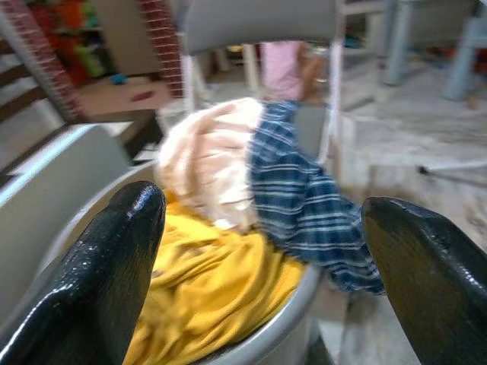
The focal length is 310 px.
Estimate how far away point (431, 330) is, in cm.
7.0
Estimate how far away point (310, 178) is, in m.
0.277
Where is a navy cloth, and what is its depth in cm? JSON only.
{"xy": [307, 218], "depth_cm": 27.6}
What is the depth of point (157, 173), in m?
0.466
